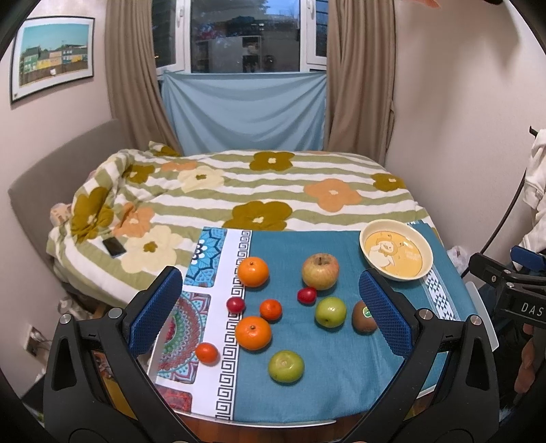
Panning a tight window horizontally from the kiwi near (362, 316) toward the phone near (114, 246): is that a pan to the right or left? left
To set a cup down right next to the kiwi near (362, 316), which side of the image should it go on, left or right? right
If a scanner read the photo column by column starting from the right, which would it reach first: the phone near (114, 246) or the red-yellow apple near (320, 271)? the red-yellow apple
